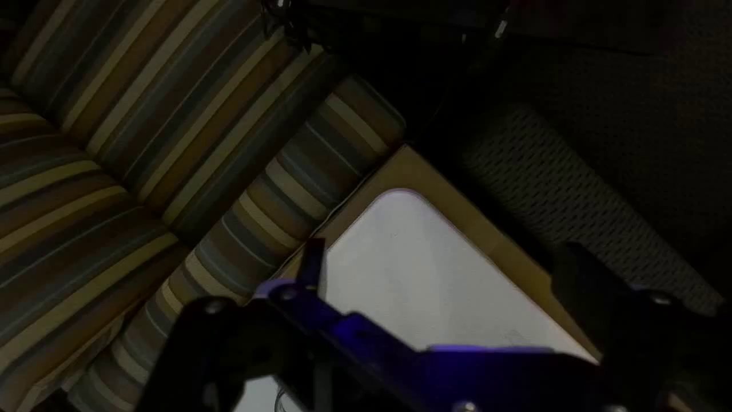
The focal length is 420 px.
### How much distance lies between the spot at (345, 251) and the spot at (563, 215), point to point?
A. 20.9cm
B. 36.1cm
B. 36.1cm

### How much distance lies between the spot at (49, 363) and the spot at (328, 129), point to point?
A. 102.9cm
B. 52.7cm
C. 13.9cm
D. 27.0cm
B. 52.7cm

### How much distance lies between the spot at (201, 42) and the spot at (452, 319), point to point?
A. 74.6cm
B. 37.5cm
A. 74.6cm

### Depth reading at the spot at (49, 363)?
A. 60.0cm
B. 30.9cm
A. 60.0cm

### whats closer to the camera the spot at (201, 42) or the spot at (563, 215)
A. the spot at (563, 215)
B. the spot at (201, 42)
A. the spot at (563, 215)

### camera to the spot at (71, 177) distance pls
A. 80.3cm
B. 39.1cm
A. 80.3cm

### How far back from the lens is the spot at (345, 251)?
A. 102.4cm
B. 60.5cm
B. 60.5cm

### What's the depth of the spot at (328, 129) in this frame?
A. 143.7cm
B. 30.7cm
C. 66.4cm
C. 66.4cm

